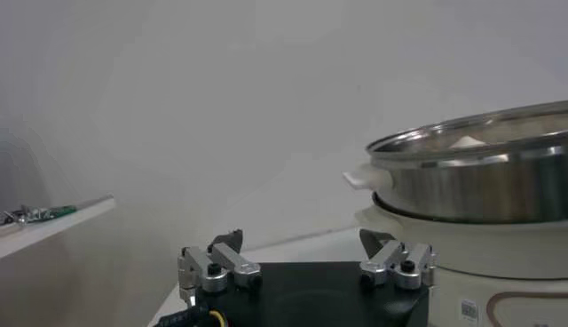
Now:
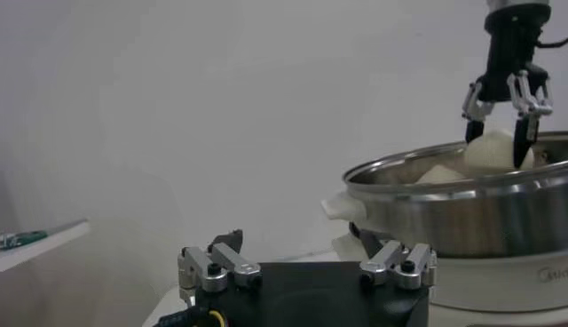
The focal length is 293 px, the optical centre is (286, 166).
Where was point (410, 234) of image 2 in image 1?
[438, 201]
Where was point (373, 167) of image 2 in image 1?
[397, 140]
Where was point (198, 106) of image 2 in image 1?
[216, 83]
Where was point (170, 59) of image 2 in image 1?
[188, 37]
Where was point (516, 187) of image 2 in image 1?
[552, 149]
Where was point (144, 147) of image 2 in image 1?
[164, 125]
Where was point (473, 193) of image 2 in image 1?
[505, 157]
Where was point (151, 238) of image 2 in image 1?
[173, 215]
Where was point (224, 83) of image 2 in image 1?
[242, 59]
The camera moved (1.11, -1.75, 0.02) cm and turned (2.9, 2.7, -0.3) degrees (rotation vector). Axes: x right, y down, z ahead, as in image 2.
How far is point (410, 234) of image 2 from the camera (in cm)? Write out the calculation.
Same point in image 1: (438, 201)
Lens distortion: small
Corrected for the turn = (438, 201) rotated by (-2.9, -2.7, 0.3) degrees = (422, 216)
Shift in y = 216 − 234 = -18 px
Pixels from centre = 216 − 166 = 50 px
Depth = (focal length × move down − pixels from centre × move ahead) ÷ shift = (293 × (-1.75) − 50 × 0.02) ÷ (-18) = (-512.75 − 1) ÷ (-18) = -513.75 ÷ (-18) = 28.5 cm
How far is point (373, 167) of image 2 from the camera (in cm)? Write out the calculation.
Same point in image 1: (397, 140)
Lens distortion: small
Corrected for the turn = (397, 140) rotated by (-2.9, -2.7, 0.3) degrees = (381, 156)
Shift in y = 156 − 167 = -11 px
Pixels from centre = 156 − 166 = -10 px
Depth = (focal length × move down − pixels from centre × move ahead) ÷ shift = (293 × (-1.75) − (-10) × 0.02) ÷ (-11) = (-512.75 − (-0.2)) ÷ (-11) = -512.55 ÷ (-11) = 46.6 cm
